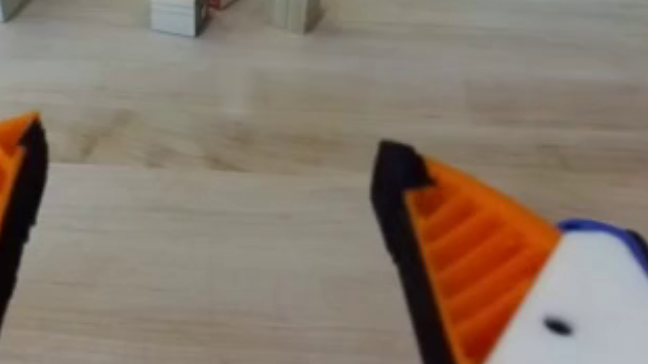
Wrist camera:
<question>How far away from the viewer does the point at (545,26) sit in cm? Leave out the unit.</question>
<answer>52.8</answer>
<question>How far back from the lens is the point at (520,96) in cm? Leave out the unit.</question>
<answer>47.0</answer>
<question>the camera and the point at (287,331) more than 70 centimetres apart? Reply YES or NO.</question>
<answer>NO</answer>
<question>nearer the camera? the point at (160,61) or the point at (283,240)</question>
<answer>point at (283,240)</answer>
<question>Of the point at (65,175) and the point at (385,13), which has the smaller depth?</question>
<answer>point at (65,175)</answer>
